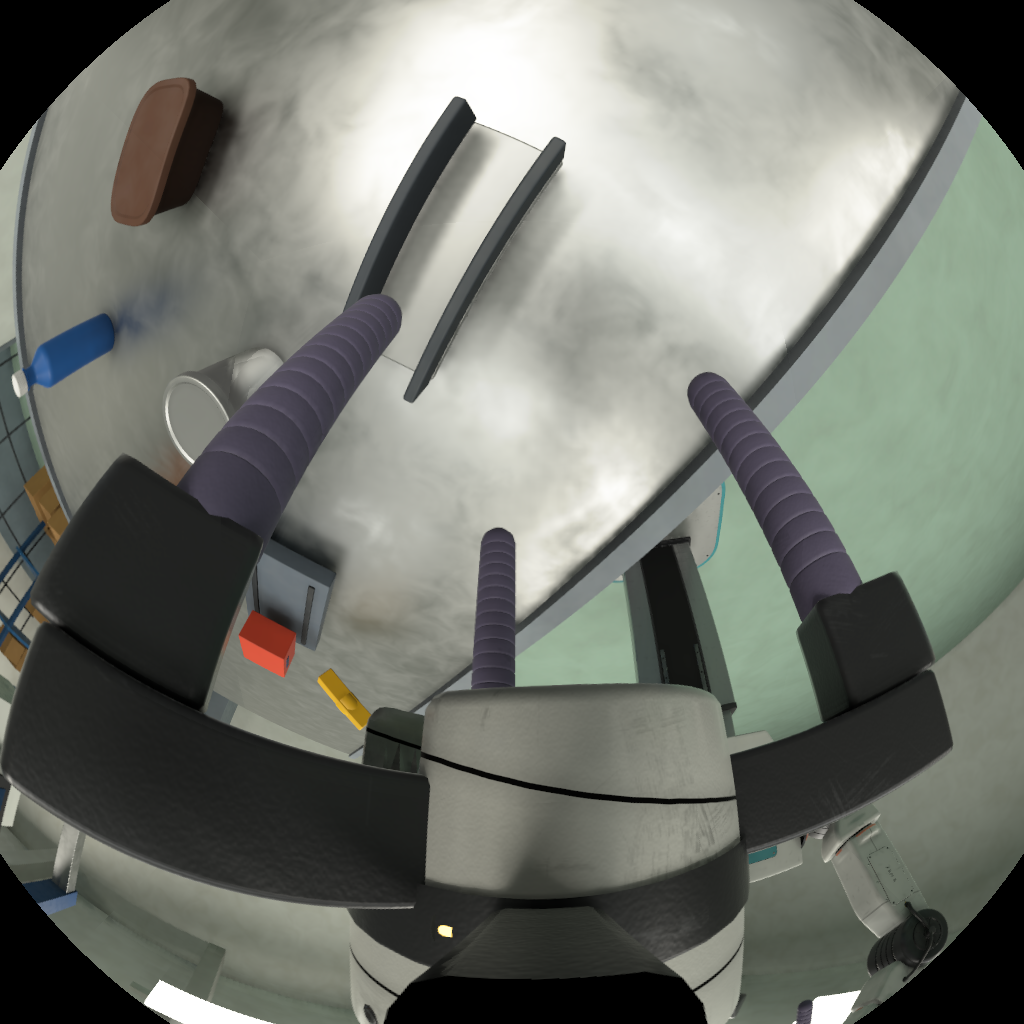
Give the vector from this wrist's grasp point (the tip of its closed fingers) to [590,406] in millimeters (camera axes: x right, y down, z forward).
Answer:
(53, -47, 138)

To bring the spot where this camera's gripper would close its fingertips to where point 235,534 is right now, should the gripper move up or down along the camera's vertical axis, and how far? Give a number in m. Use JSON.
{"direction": "down", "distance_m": 0.037}

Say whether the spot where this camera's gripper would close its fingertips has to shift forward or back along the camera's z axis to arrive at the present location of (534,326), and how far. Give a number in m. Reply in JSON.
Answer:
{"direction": "forward", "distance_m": 0.102}

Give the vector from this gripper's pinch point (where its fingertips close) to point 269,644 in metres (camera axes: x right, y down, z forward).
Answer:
(-0.337, 0.214, 0.270)

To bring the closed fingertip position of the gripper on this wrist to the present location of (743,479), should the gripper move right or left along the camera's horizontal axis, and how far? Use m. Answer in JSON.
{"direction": "right", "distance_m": 0.054}

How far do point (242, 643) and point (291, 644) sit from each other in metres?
0.077

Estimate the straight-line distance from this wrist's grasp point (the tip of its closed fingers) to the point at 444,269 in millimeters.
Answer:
149

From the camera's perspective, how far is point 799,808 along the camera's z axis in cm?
3.0

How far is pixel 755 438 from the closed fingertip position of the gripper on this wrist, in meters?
0.080

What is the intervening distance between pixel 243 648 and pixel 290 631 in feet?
0.287

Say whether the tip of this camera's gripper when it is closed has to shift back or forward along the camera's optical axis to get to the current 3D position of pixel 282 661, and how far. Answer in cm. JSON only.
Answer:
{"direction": "forward", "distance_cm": 27.3}

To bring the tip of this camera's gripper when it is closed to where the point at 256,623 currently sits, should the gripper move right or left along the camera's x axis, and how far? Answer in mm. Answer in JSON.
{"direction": "left", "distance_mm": 361}

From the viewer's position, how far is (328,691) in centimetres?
48.5

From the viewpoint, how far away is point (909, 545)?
4.598ft

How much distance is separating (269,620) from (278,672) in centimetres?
9.2

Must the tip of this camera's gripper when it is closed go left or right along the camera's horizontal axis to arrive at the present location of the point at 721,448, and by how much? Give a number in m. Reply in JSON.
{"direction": "right", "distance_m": 0.055}

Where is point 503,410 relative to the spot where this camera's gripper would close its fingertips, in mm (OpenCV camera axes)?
(-14, -45, 147)

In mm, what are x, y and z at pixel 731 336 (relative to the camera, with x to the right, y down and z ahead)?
(164, -131, 222)

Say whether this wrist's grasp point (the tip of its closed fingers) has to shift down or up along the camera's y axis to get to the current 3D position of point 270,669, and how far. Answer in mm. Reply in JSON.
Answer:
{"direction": "down", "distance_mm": 274}

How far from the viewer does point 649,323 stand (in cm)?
22.7
